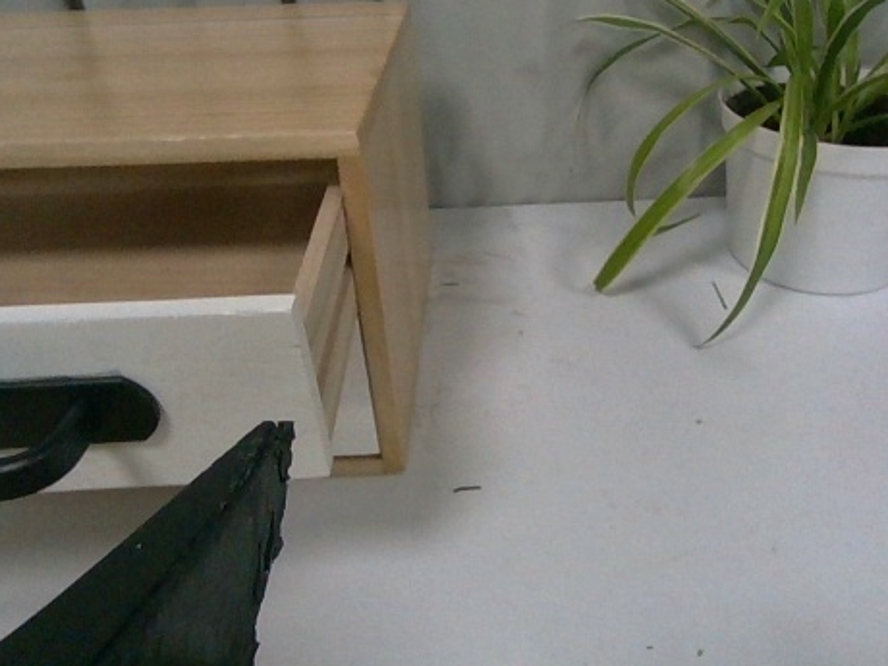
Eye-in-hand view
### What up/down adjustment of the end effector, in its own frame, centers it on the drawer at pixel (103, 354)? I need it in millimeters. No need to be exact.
Go 84 mm down.

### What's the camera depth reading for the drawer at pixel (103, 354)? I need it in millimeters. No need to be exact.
It's 251 mm away.

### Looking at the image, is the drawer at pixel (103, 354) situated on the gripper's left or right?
Going by the photo, left.

